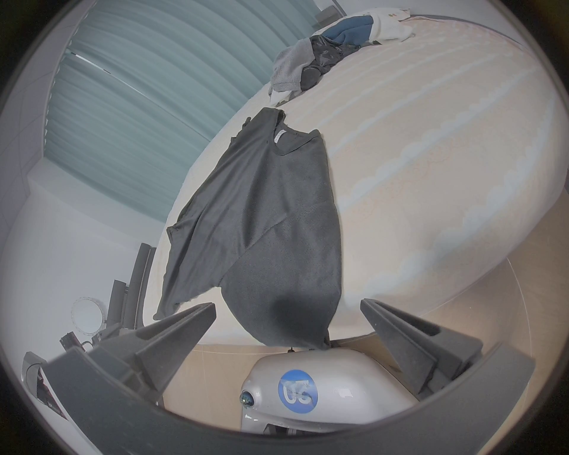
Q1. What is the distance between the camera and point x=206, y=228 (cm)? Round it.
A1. 31 cm

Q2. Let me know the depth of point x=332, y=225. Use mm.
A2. 127 mm

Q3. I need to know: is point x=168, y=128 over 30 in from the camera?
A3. yes

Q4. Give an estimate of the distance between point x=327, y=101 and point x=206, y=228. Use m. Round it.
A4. 0.35 m

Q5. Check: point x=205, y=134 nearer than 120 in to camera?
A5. yes

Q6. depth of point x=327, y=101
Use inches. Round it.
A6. 9 in

